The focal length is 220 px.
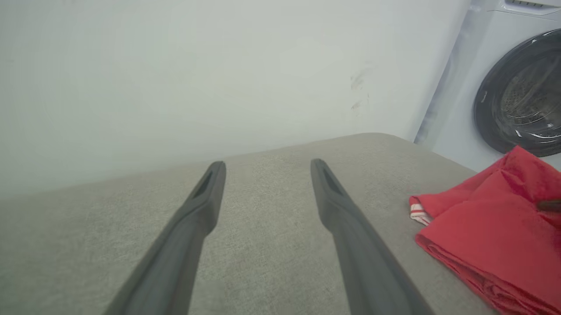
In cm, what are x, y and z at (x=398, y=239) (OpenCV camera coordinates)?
(14.0, 10.5, 24.8)

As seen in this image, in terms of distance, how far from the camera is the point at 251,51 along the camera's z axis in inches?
20.02

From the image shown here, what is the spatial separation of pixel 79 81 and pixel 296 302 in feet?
1.647

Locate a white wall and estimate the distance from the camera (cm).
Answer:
(197, 65), 46.4 cm

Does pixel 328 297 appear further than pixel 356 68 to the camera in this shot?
No

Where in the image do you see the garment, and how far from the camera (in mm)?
(495,227), 218 mm

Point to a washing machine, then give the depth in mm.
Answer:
(513, 87), 771 mm

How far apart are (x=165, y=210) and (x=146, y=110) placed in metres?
0.289

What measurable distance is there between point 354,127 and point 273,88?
0.389m

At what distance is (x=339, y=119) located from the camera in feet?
2.462

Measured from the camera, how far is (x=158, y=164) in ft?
1.682

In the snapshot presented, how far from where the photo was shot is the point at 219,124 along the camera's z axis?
21.51 inches

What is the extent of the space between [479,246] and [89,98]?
0.632 metres

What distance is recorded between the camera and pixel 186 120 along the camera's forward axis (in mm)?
502

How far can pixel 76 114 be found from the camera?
0.397 meters

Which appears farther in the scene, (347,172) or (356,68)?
(356,68)

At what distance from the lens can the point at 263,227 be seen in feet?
0.811

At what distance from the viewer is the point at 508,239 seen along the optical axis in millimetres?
204

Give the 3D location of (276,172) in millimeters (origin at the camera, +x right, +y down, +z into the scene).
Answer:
(-4, 37, 358)

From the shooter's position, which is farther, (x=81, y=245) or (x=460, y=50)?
(x=460, y=50)
